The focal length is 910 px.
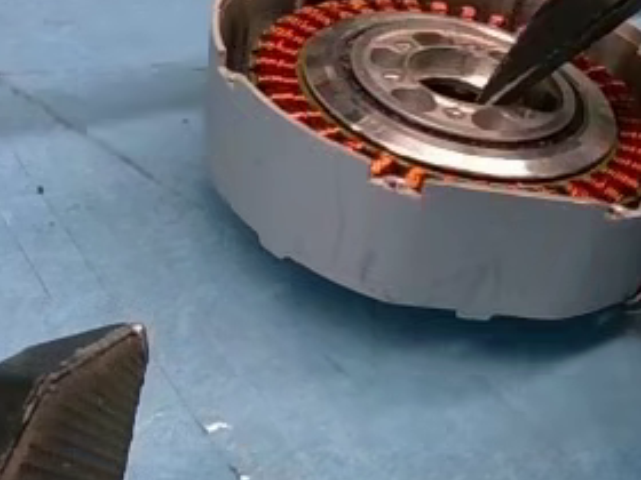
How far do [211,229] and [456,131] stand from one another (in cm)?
5.0

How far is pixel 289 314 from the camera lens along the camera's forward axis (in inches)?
6.17

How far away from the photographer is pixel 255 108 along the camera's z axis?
0.144 metres

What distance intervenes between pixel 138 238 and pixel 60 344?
7.6 centimetres

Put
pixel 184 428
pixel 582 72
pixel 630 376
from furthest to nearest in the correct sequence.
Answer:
pixel 582 72, pixel 630 376, pixel 184 428

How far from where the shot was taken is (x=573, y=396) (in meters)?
0.151

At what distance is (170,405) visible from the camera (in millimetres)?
138

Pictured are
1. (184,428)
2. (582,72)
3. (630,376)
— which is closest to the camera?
(184,428)

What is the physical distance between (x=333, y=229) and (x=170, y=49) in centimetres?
10.1

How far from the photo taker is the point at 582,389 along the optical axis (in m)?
0.153

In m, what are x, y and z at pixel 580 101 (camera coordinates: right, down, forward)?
(0.049, -0.026, 0.169)

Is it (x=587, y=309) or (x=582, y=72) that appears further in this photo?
(x=582, y=72)

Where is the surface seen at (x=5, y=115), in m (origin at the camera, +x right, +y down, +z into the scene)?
(-0.065, -0.026, 0.192)

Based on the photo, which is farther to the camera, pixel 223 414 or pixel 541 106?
pixel 541 106

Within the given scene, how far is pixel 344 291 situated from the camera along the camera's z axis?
0.163m

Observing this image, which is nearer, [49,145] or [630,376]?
[630,376]

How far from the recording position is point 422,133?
0.498 ft

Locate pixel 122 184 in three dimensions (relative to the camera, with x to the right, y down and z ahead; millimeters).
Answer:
(-39, -11, 179)

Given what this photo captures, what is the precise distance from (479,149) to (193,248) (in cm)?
5.5

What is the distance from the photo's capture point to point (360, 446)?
0.448ft

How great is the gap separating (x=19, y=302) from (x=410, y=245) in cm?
6.5

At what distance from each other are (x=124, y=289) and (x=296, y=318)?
30mm

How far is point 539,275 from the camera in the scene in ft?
0.464
